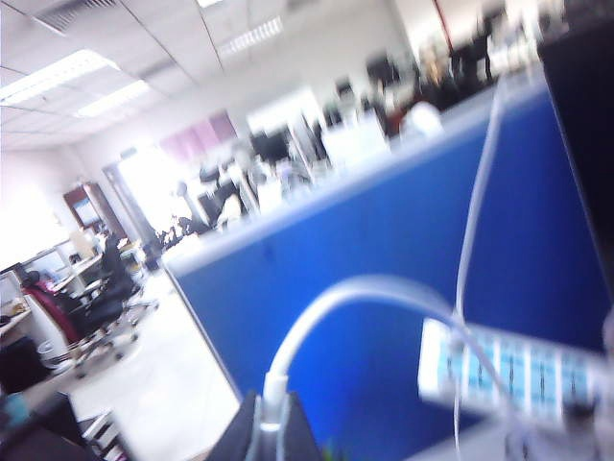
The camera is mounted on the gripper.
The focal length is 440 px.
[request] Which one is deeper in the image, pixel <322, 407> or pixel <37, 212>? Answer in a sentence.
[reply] From the camera's viewpoint, the farther of pixel <37, 212> and pixel <322, 407> is pixel <37, 212>.
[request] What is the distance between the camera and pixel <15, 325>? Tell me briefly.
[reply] The picture puts pixel <15, 325> at a depth of 12.8 ft.
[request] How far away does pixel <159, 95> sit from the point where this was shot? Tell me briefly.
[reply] Pixel <159, 95> appears at a camera distance of 20.9 ft.
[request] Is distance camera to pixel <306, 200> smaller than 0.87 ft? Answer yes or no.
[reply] No.
